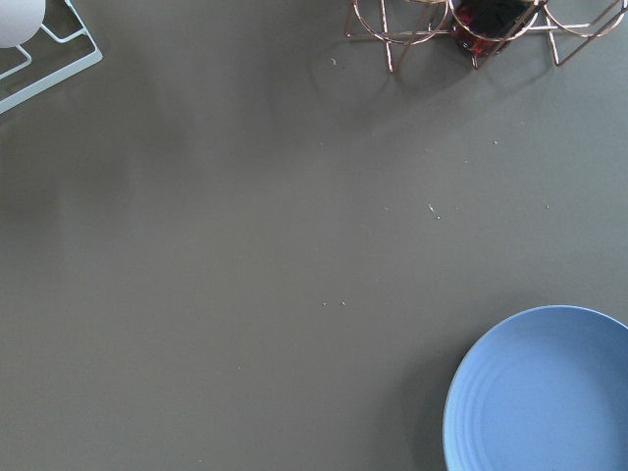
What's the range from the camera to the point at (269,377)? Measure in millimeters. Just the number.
412

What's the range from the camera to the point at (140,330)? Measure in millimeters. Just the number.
409

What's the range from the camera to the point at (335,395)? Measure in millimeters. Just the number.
414

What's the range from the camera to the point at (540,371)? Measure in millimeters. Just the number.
429

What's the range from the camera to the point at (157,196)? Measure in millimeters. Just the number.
426

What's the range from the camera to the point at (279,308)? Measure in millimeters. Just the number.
421

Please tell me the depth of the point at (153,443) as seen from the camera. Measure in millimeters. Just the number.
397

